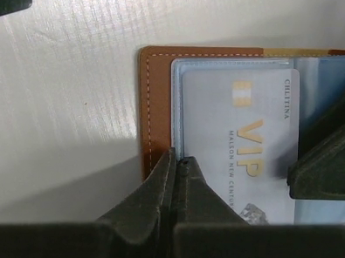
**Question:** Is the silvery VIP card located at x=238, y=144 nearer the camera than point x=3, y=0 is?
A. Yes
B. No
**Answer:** B.

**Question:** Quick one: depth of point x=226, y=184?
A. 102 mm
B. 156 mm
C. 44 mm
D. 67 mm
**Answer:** B.

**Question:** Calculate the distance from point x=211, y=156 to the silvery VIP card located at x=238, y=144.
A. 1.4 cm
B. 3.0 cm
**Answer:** A.

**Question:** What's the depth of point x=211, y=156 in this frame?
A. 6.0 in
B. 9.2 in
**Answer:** A.

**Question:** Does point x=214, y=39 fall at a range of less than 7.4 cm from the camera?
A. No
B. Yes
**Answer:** A.

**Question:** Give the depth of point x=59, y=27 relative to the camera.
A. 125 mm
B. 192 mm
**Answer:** A.

